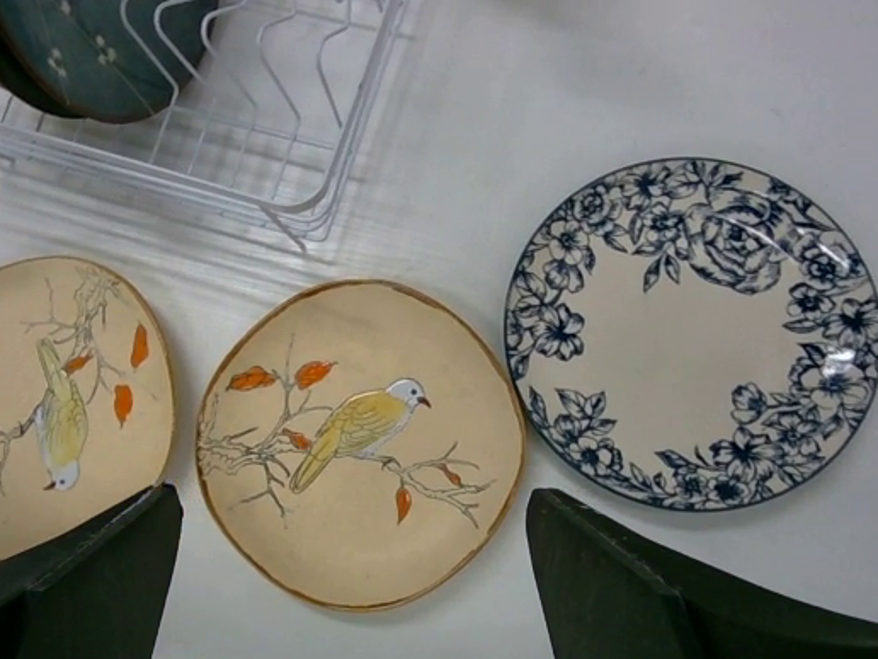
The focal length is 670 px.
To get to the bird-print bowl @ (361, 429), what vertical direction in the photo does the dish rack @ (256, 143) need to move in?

down

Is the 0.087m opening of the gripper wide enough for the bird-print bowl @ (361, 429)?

No

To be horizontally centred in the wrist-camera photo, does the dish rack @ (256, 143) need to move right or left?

right

